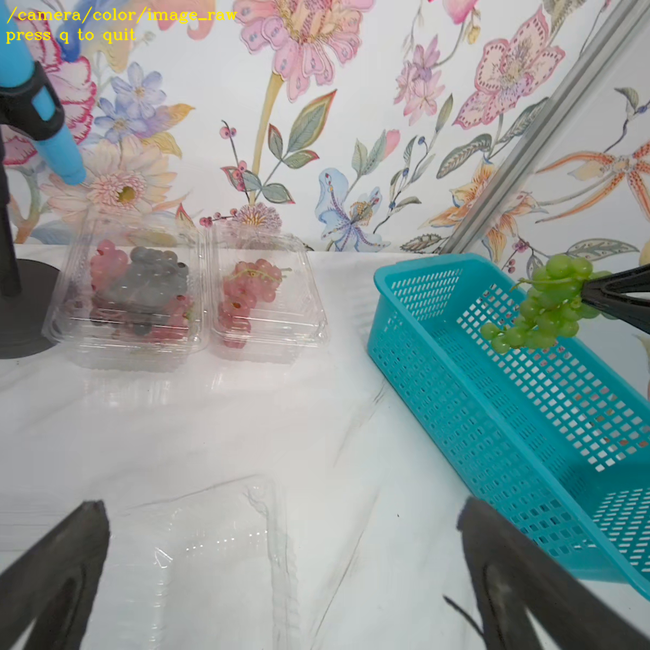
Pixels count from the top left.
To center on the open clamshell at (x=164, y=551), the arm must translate left.
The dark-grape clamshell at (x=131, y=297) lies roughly 269 millimetres from the fingertips.
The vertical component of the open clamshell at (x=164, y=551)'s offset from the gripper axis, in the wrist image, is 177 millimetres down.
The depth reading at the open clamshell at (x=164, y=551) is 268 millimetres.
